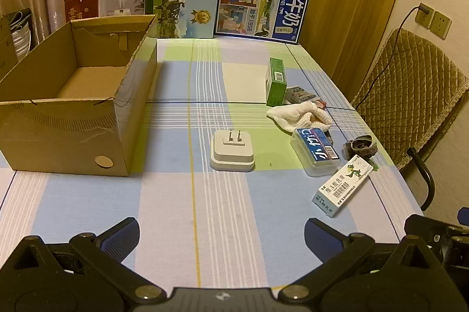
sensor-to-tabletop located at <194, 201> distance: 0.321 m
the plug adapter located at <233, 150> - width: 0.061 m
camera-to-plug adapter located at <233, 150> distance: 0.353 m
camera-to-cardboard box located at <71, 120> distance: 0.249 m
